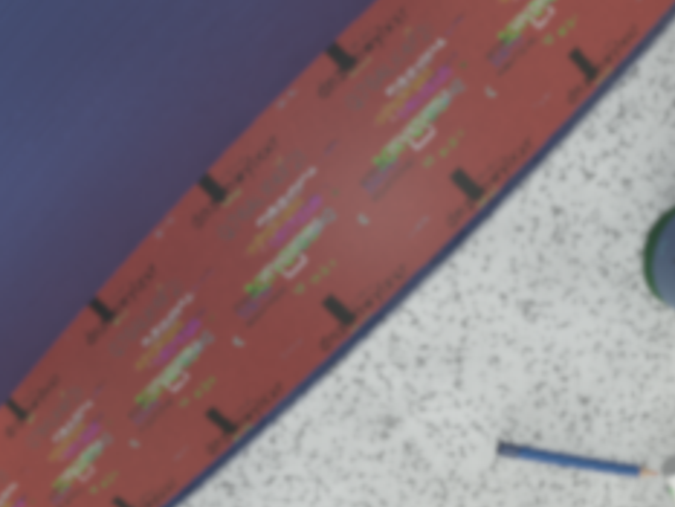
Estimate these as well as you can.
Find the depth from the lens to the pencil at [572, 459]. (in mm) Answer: around 338 mm
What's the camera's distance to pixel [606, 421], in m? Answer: around 0.342 m
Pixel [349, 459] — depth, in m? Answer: around 0.342 m
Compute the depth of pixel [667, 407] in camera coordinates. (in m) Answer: around 0.342 m
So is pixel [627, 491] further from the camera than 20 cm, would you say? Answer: yes
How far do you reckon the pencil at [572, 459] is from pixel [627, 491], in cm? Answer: around 6.4 cm
